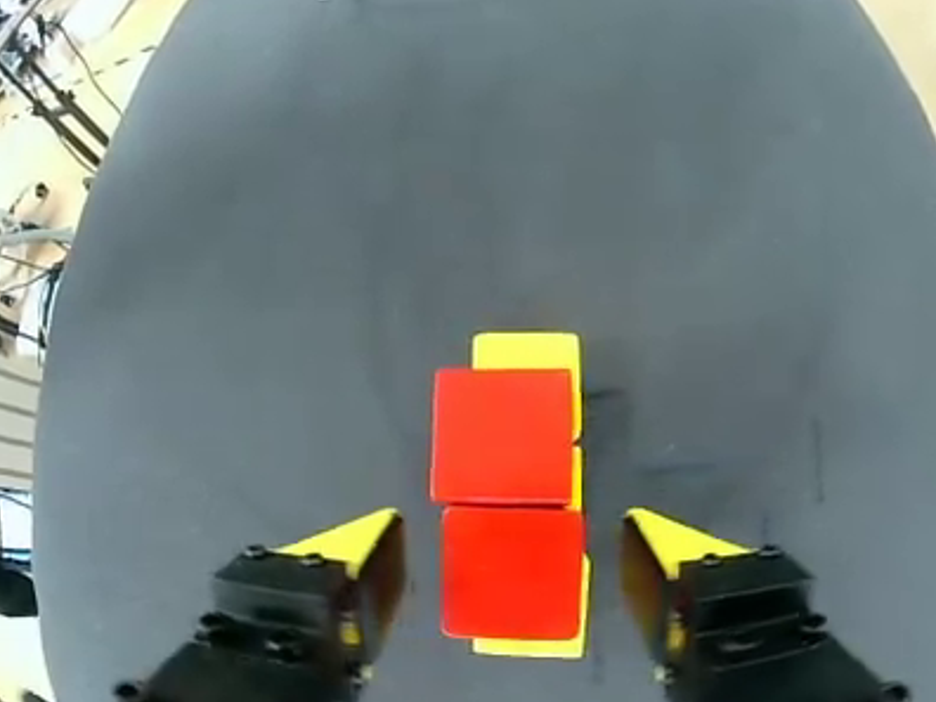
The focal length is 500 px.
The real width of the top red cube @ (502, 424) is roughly 3 cm.
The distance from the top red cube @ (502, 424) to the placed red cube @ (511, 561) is 4 cm.
